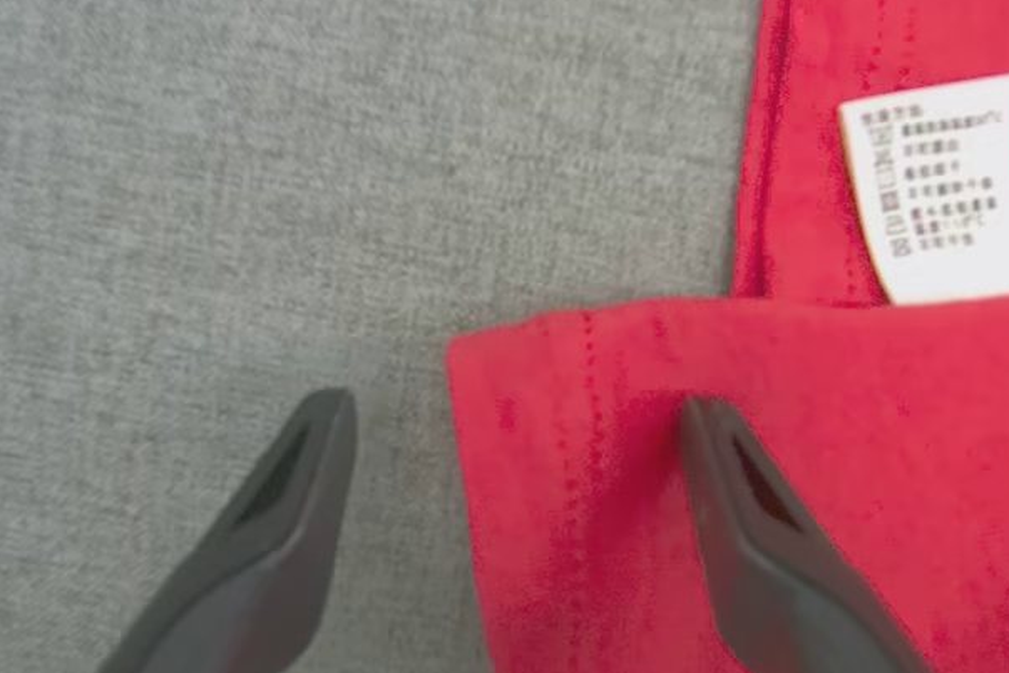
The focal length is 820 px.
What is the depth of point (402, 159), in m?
0.114
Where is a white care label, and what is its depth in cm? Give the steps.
Pixel: (947, 184)
Endpoints: (931, 87), (963, 298)
Apparent size = √((963 - 931)² + (298 - 87)²) = 213 px
Actual size ≈ 3.0 cm
Distance = focal length × actual size / apparent size = 820 × 3.0 / 213 = 11.5 cm
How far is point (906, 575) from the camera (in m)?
0.110
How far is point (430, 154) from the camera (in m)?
0.114
